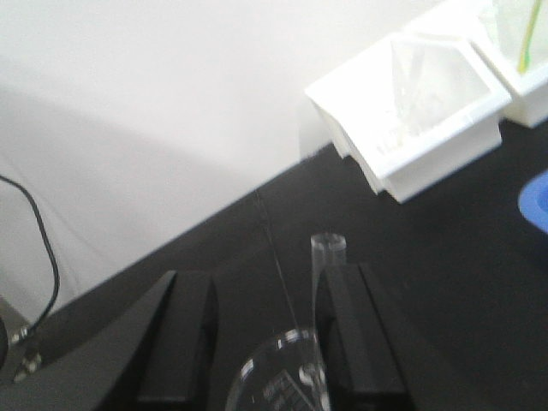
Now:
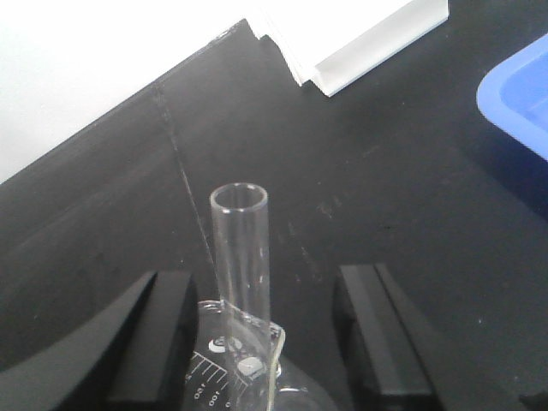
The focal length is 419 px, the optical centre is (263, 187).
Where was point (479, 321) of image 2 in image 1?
[523, 382]
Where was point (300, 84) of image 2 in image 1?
[377, 193]
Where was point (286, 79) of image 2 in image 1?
[364, 189]
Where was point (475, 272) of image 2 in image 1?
[521, 345]
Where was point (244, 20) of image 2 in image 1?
[331, 143]
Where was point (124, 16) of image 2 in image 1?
[238, 140]
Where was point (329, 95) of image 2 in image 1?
[400, 203]
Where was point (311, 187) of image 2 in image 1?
[383, 275]
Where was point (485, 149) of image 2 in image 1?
[531, 247]
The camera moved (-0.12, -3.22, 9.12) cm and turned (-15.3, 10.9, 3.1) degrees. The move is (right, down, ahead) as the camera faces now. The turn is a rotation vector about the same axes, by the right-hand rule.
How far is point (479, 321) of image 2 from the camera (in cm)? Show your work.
Same point in image 1: (523, 382)
Lens distortion: small
Corrected for the turn = (523, 382) rotated by (15.3, -10.9, -3.1) degrees = (415, 238)
Parallax in y = 238 − 321 = -83 px
Pixels from centre = 238 − 187 = 51 px
Depth = (focal length × move down − pixels from centre × move ahead) ÷ parallax = (419 × (-3.22) − 51 × 9.12) ÷ (-83) = (-1349.18 − 465.12) ÷ (-83) = -1814.3 ÷ (-83) = 21.9 cm
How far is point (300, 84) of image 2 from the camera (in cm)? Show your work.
Same point in image 1: (377, 193)
Lens distortion: small
Corrected for the turn = (377, 193) rotated by (15.3, -10.9, -3.1) degrees = (294, 76)
Parallax in y = 76 − 84 = -8 px, too small to triangulate
Depth by eye ≈ 42.3 cm
